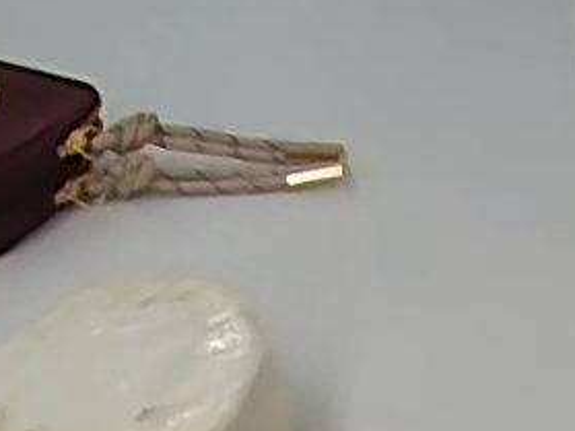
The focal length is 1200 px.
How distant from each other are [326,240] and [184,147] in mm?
71

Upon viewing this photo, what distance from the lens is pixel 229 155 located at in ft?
1.631

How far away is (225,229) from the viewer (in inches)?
19.15

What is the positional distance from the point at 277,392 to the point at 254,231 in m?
0.133

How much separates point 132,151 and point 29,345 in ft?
0.465

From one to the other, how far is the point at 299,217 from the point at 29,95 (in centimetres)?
12.7

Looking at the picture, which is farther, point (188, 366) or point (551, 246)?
point (551, 246)

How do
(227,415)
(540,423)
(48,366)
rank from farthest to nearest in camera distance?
(540,423) > (48,366) > (227,415)

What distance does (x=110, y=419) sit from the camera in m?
0.335

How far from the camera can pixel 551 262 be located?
1.569 feet

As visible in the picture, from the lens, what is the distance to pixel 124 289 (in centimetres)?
38.1

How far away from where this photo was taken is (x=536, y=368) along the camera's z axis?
1.466 feet

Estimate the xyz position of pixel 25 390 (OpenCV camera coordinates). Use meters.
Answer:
(-0.074, 0.050, 0.352)

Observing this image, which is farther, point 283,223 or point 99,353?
point 283,223

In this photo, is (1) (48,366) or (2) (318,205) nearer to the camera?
(1) (48,366)

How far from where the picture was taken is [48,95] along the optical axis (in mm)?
517

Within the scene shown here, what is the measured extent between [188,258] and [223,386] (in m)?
0.161

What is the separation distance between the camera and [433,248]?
486 mm

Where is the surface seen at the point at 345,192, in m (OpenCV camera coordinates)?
(0.023, -0.009, 0.489)

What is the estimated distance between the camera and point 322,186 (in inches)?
19.29

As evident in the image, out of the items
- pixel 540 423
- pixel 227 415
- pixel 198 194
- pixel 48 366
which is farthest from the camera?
pixel 198 194

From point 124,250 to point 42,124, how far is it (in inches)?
2.41

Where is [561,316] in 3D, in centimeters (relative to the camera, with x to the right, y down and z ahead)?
(10.6, 3.9, 45.5)
